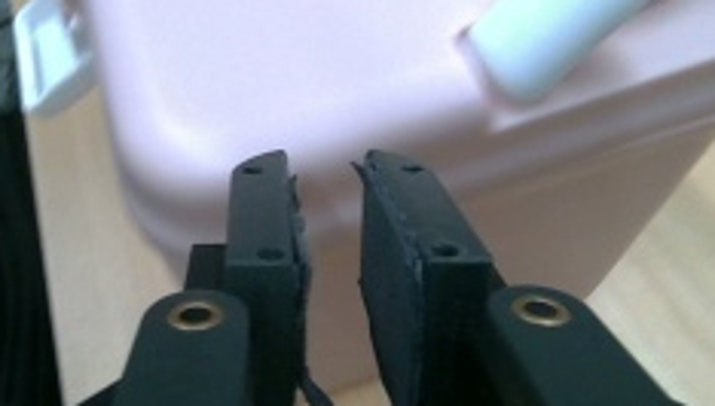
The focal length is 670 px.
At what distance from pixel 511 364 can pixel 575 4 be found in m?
0.081

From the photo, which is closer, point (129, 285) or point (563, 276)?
point (563, 276)

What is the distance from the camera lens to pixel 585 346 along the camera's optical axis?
6.7cm

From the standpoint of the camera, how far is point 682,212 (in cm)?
29.1

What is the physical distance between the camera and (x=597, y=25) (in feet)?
0.414

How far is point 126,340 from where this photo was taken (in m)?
0.257

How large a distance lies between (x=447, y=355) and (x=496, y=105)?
73mm

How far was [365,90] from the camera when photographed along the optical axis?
0.134 metres

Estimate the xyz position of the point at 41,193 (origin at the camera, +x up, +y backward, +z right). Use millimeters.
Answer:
(4, -292, -146)

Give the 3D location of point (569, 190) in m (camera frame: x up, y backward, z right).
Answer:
(0.003, -0.171, 0.051)

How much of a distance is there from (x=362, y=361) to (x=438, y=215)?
150 mm

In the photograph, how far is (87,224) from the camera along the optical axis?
28.4 cm

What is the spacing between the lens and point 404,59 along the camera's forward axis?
0.139 metres

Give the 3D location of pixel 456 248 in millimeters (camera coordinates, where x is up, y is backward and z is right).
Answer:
(-5, -77, 11)

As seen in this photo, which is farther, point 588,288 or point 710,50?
point 588,288

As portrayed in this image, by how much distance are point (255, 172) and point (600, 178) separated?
105 millimetres

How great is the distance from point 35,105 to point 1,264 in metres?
0.149

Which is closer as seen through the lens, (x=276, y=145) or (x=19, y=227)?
(x=276, y=145)

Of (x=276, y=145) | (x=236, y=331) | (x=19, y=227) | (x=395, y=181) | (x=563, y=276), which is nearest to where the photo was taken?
(x=236, y=331)

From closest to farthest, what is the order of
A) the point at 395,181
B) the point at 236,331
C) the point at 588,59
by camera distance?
the point at 236,331 → the point at 395,181 → the point at 588,59

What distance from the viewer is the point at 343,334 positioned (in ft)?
0.642

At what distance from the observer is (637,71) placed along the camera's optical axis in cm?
14.2
